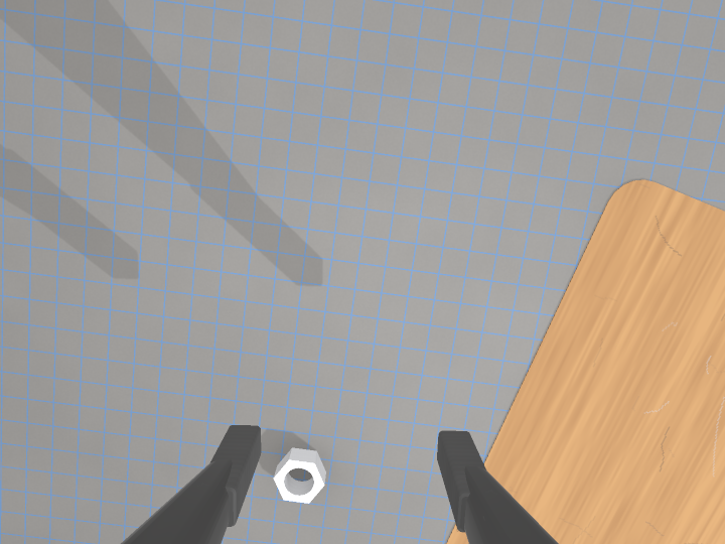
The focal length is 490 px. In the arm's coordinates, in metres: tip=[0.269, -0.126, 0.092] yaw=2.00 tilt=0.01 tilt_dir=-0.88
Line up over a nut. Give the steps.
Nut: pixel (297, 487)
Going straight down, the gripper lands at: (352, 383)
Offset right in the image ≈ -0.019 m
Offset up in the image ≈ -0.040 m
Image right, in the arm's axes = (cos(yaw), sin(yaw)) = (cos(2.00), sin(2.00)) = (-0.416, 0.909)
Image up, in the arm's axes = (-sin(yaw), cos(yaw)) = (-0.909, -0.416)
Move = offset right × image right + offset up × image up = -0.019 × (-0.416, 0.909) + (-0.040) × (-0.909, -0.416) = (0.044, -0.001) m
Target = tip + move = (0.269, -0.126) + (0.044, -0.001) = (0.313, -0.127) m
Length of the move = √(0.044² + (-0.001)²) = 0.044 m
Already lined up (within 0.02 m)? 0.044 ≥ 0.02, so no
